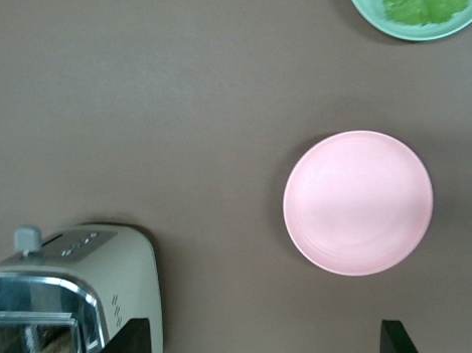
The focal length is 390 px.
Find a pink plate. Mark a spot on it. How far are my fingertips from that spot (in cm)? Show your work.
Where the fingertips would meet: at (265, 343), depth ~ 16.4 cm
Pink plate: at (357, 206), depth ~ 54.1 cm
Ahead = object depth - fingertip depth = 54.1 - 16.4 = 37.7 cm
Right of the fingertips ~ 10.4 cm
Down from the fingertips ~ -4.8 cm
Distance = sqrt(ahead**2 + right**2 + down**2) = sqrt(37.7**2 + 10.4**2 + (-4.8)**2) = 39.4 cm
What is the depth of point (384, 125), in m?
0.521
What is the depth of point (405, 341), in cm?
13.1
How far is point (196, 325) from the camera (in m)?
0.584
